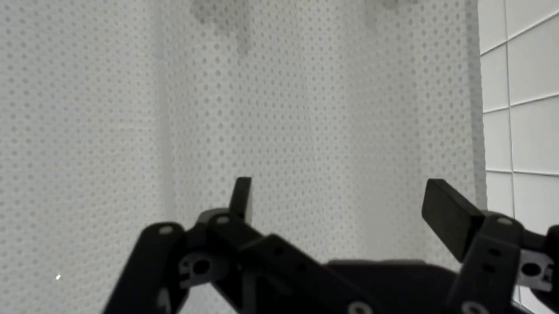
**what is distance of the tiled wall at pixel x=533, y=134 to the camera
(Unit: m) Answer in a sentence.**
From the viewpoint of this photo, the tiled wall at pixel x=533, y=134 is 0.332 m away.

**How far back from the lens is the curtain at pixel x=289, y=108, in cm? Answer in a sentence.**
From the lens, the curtain at pixel x=289, y=108 is about 28.2 cm away.

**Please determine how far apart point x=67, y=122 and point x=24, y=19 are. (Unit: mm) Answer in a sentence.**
The Euclidean distance from point x=67, y=122 to point x=24, y=19 measures 94 mm.

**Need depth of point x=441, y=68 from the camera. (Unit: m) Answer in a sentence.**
Relative to the camera, point x=441, y=68 sits at a depth of 0.249 m.

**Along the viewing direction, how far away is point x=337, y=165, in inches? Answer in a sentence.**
The estimated depth of point x=337, y=165 from the camera is 12.0 in.

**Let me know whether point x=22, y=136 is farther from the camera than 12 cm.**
Yes.

